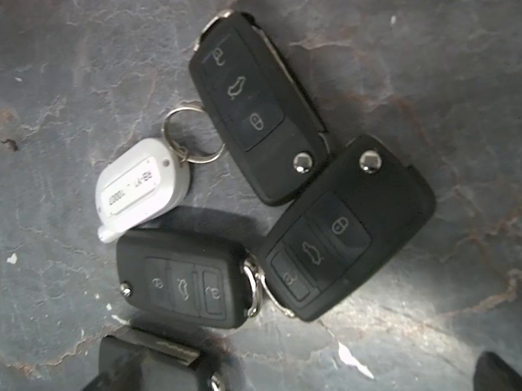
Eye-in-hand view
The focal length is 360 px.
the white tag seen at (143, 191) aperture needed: 30 millimeters.
